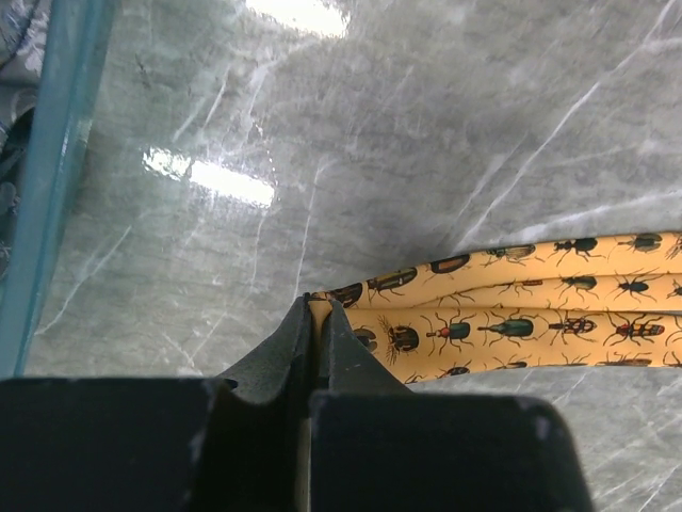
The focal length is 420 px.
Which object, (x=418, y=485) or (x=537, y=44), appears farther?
(x=537, y=44)

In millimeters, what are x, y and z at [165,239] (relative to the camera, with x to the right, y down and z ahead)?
(-86, -10, 206)

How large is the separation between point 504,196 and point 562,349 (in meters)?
0.091

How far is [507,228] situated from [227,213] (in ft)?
0.458

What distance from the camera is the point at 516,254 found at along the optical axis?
0.696 feet

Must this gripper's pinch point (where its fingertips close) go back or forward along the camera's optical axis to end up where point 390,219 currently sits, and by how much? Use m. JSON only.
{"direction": "forward", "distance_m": 0.057}

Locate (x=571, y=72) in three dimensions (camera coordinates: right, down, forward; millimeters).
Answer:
(102, -82, 181)

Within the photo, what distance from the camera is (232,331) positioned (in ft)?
0.752

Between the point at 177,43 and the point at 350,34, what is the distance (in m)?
0.072

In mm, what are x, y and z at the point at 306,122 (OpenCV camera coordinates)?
(-15, -61, 186)

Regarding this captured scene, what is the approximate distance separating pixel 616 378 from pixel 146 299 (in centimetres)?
27.9

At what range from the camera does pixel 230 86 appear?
0.586 ft

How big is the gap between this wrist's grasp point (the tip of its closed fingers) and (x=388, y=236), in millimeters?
73

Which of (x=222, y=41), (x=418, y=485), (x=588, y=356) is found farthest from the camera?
(x=588, y=356)

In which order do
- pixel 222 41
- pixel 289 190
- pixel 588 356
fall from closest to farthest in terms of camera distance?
1. pixel 222 41
2. pixel 289 190
3. pixel 588 356

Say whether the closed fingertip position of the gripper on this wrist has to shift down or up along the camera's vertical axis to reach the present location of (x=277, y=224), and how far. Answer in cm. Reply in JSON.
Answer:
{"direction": "up", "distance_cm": 3.4}

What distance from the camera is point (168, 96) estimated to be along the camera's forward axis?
0.587ft

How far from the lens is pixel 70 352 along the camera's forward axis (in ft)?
0.759

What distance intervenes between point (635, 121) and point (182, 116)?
8.12 inches

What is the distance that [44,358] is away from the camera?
0.762ft

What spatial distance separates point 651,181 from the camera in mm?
203

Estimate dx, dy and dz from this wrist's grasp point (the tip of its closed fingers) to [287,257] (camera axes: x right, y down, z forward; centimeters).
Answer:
(-2.1, -1.8, 6.3)

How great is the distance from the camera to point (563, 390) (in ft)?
0.840

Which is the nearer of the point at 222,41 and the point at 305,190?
the point at 222,41

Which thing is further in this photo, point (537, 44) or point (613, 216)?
point (613, 216)

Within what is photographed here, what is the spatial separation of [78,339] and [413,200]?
0.196 meters

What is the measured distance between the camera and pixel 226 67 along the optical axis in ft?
0.575
